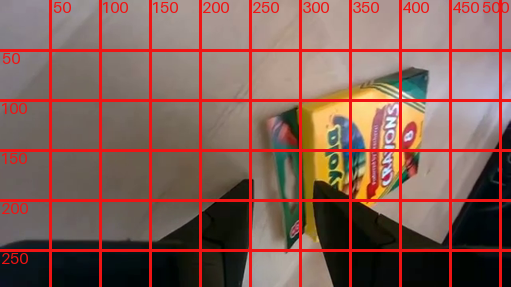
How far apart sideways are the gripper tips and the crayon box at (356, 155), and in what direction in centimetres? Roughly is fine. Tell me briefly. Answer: 4 cm right or so.
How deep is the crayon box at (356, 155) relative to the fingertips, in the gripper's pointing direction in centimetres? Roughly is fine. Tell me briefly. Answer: Something like 2 cm.
